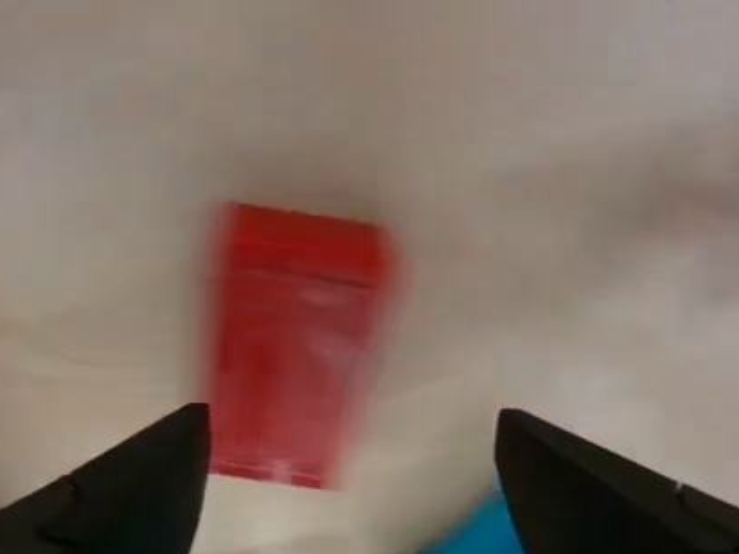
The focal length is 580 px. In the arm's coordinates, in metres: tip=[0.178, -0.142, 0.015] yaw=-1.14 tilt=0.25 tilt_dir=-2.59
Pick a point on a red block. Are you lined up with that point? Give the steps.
Red block: pixel (304, 263)
Spot straight below the gripper: (341, 373)
Gap right in the picture ≈ -0.008 m
Gap up in the picture ≈ 0.027 m
Picture right, in the arm's axes = (cos(yaw), sin(yaw)) = (cos(-1.14), sin(-1.14)) = (0.418, -0.909)
Picture up, in the arm's axes = (-sin(yaw), cos(yaw)) = (0.909, 0.418)
Move = gap right × picture right + gap up × picture up = -0.008 × (0.418, -0.909) + 0.027 × (0.909, 0.418) = (0.021, 0.019) m
Target = tip + move = (0.178, -0.142) + (0.021, 0.019) = (0.199, -0.123) m
Distance to move = √(0.021² + 0.019²) = 0.028 m
Lined up (within 0.02 m)? 0.028 ≥ 0.02, so no
